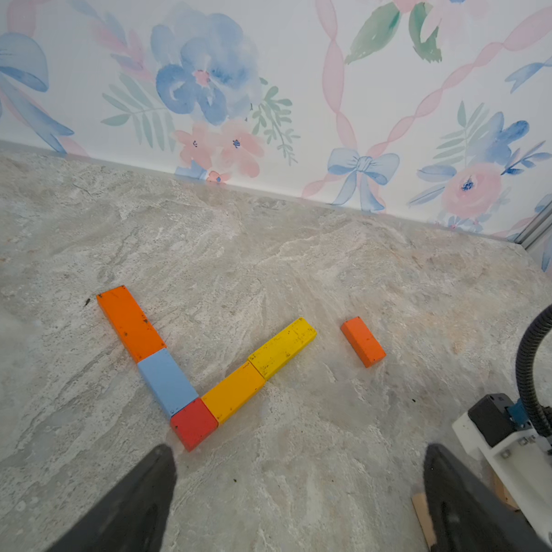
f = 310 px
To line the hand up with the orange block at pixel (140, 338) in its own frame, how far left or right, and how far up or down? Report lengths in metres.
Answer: 0.160 metres left / 0.099 metres down.
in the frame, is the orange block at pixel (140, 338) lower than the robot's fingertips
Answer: No.
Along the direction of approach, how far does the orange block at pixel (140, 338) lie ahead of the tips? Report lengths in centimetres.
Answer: About 18.8 centimetres.
